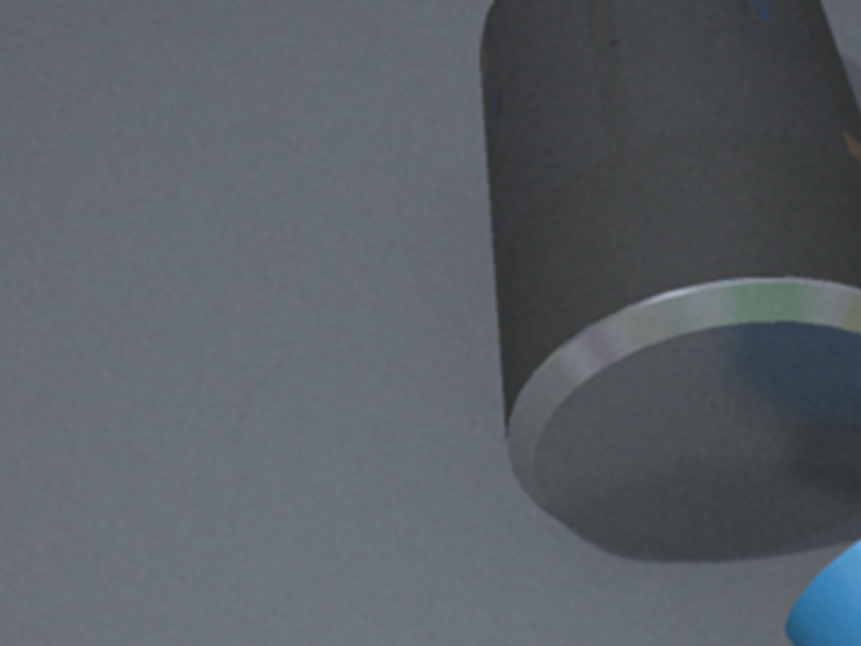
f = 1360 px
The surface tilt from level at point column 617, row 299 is 34 deg.
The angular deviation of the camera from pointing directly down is 41 deg.
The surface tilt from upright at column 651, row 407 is 0 deg.
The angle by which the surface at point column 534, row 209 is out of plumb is 35 deg.
